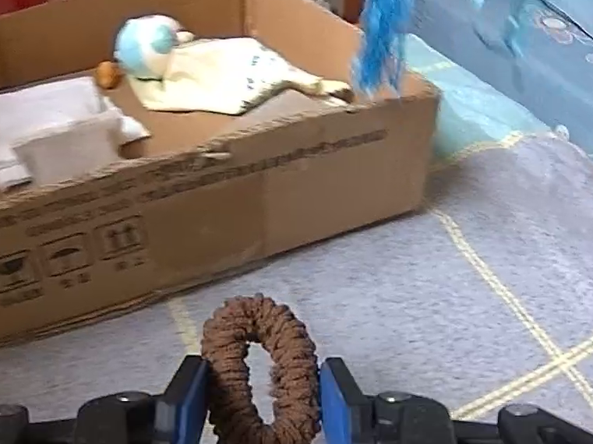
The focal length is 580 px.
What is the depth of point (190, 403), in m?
0.118
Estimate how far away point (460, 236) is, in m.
0.311
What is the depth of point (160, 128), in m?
0.355
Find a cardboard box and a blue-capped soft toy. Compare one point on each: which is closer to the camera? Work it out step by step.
Cardboard box: at (209, 196), depth ≈ 24.6 cm
Blue-capped soft toy: at (148, 38), depth ≈ 37.9 cm
Depths: 24.6 < 37.9
Closer: cardboard box
